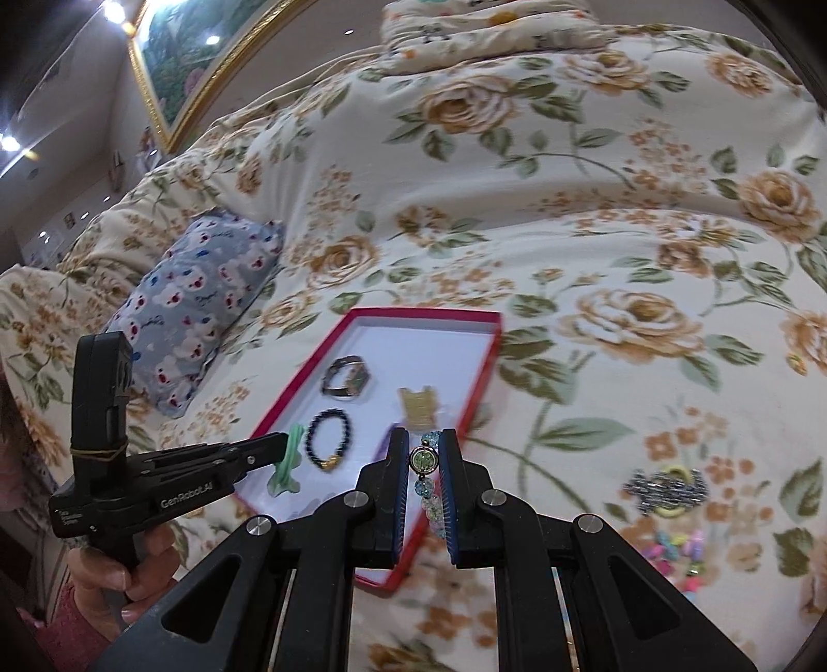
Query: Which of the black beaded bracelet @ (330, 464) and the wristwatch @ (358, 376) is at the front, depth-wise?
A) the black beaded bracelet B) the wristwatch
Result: A)
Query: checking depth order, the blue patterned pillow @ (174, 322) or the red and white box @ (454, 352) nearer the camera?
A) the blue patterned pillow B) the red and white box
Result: B)
